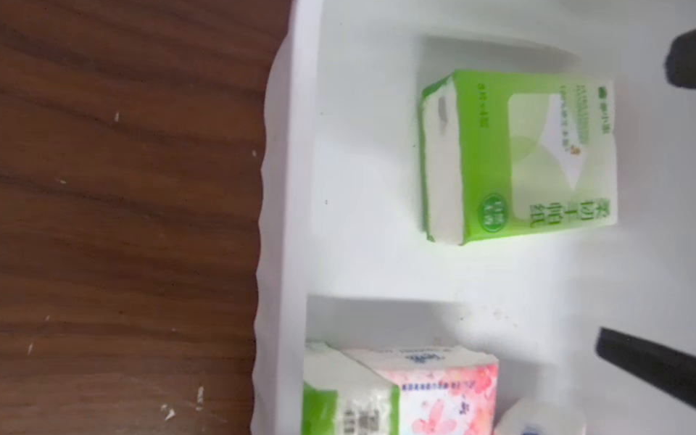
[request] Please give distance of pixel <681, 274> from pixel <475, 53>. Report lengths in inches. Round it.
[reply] roughly 4 in
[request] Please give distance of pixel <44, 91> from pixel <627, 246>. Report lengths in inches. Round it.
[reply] roughly 8 in
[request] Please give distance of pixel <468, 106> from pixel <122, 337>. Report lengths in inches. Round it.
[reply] roughly 5 in
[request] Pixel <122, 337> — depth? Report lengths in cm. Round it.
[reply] Roughly 15 cm.
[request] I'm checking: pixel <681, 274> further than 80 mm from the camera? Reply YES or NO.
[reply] YES
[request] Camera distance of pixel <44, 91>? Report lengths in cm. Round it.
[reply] It's roughly 14 cm from the lens.
